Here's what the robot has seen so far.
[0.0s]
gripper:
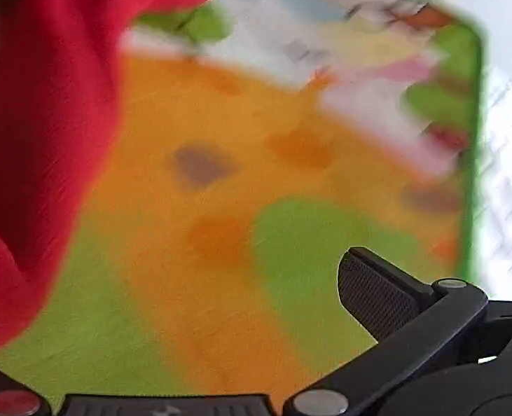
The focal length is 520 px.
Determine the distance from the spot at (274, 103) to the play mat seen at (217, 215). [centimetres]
The distance is about 13.1 cm.

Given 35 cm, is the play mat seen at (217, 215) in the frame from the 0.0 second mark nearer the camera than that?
yes

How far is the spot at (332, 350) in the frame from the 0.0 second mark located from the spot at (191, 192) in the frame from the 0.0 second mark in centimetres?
About 9.6 cm, straight-line.

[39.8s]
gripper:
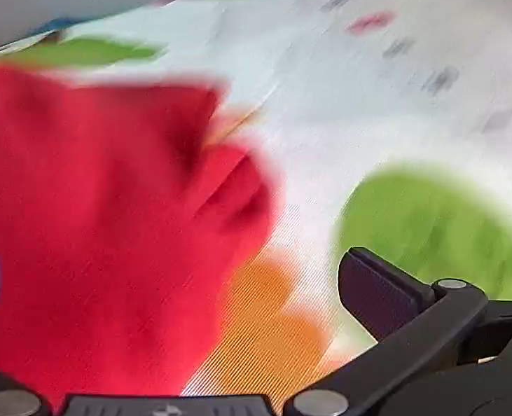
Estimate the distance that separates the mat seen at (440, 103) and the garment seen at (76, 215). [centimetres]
About 38.2 cm, straight-line.

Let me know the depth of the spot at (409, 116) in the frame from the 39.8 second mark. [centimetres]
The spot at (409, 116) in the frame from the 39.8 second mark sits about 47.1 cm away.

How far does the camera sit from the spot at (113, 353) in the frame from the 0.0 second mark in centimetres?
Somewhere near 16.2 cm.

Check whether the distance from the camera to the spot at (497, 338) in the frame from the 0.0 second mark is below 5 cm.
no

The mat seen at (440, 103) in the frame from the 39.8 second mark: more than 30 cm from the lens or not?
yes

